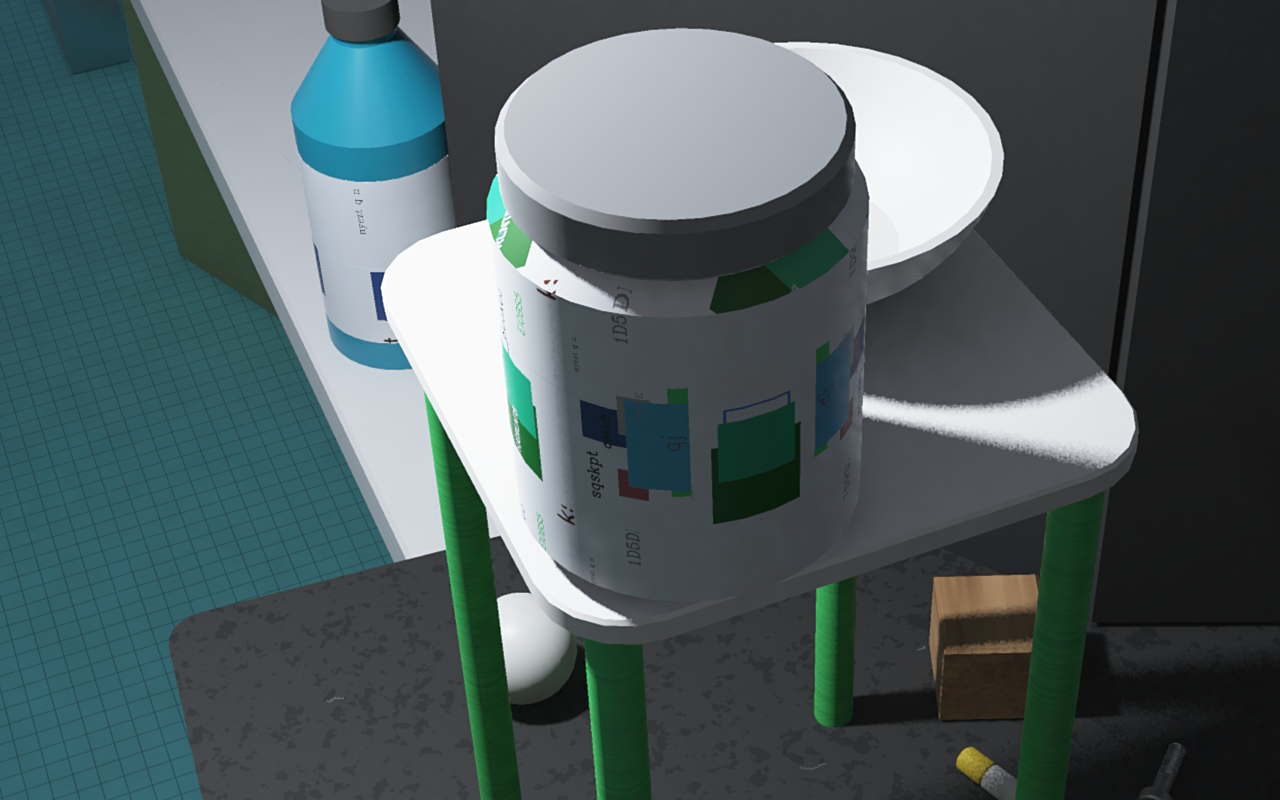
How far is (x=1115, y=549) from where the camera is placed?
773mm

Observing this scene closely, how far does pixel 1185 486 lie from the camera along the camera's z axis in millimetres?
752

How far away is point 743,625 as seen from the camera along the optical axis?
808mm

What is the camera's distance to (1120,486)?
753mm

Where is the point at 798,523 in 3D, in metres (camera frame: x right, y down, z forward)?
(0.035, 0.027, 0.474)

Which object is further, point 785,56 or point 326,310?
point 326,310

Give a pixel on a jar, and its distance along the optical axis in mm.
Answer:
(682,310), 426 mm

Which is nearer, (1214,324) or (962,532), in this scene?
(962,532)

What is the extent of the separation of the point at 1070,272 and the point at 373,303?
0.318m

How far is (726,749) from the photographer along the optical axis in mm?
763

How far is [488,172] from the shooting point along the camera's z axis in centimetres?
86.4

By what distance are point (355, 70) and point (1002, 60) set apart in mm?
283

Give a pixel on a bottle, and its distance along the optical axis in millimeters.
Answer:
(370,167), 863 millimeters

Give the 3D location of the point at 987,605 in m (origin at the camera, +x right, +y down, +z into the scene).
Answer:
(0.122, 0.072, 0.760)

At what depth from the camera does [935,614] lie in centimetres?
77.1

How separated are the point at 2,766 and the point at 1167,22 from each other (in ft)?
4.683

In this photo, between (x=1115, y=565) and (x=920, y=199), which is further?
(x=1115, y=565)

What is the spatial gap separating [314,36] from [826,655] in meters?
0.542

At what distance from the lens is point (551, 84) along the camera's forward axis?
455 millimetres
